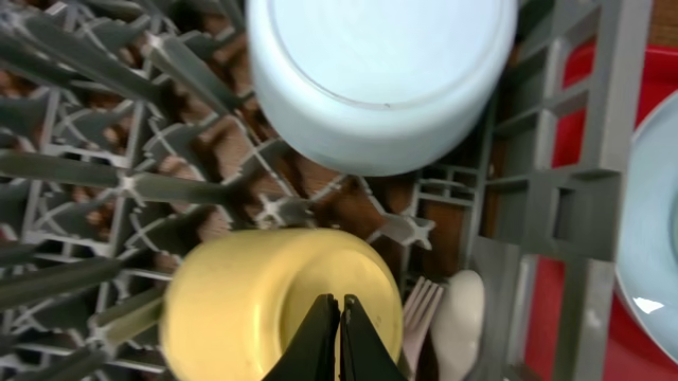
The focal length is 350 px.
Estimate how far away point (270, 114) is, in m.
0.144
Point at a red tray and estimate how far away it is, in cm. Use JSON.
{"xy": [637, 361], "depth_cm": 20.0}
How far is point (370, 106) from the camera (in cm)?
11.9
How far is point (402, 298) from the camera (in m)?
0.187
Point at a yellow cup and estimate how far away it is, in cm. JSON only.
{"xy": [252, 276], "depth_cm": 10.1}
